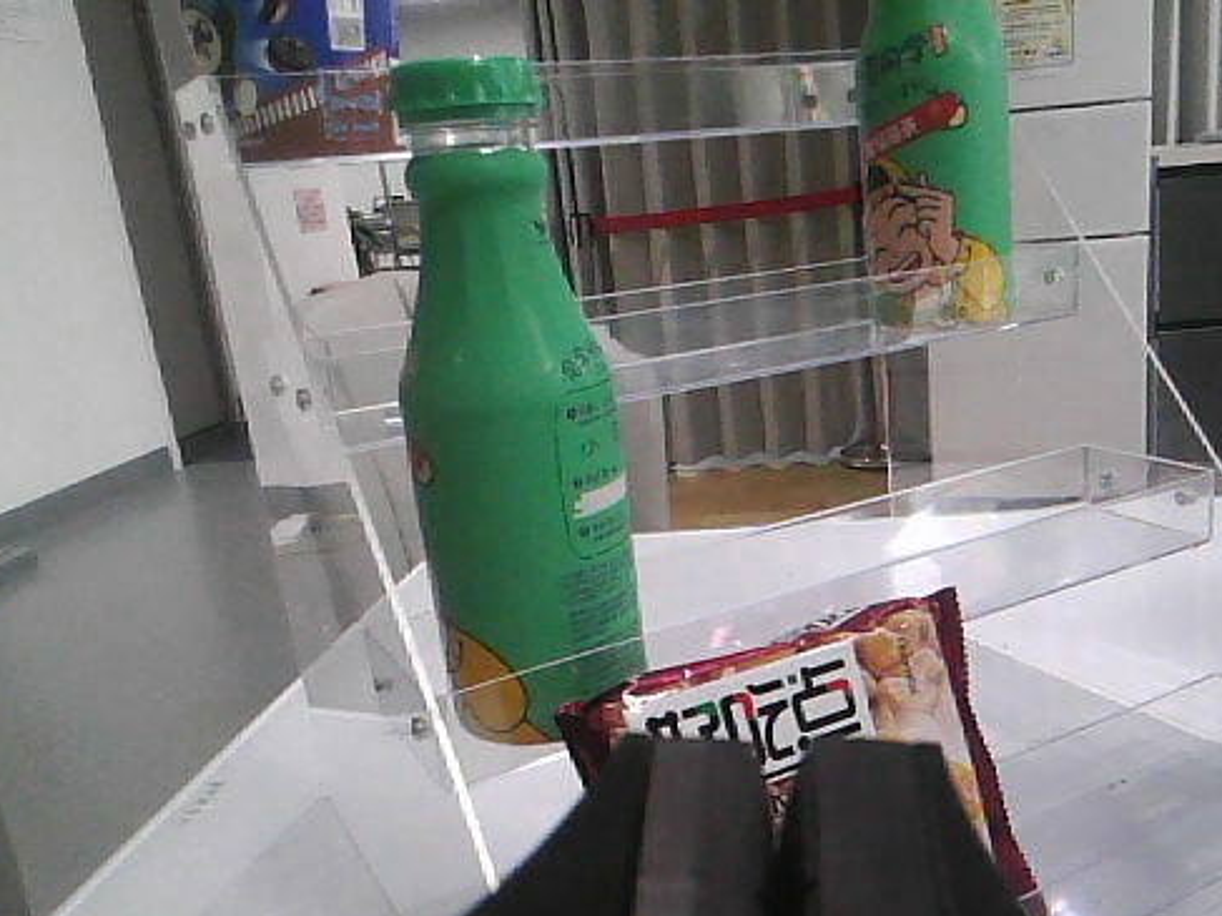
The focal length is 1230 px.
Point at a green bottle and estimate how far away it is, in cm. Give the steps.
Pixel: (510, 407)
Opposite edges: (402, 414), (610, 381)
Size in pixels = √((610 - 402)² + (414 - 381)²) = 211 px
Real size ≈ 6.3 cm
Distance from the camera = focal length × real size / size in pixels = 1230 × 6.3 / 211 = 36.7 cm
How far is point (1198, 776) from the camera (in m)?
0.54
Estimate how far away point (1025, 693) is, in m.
0.63
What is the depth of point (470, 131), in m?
0.35
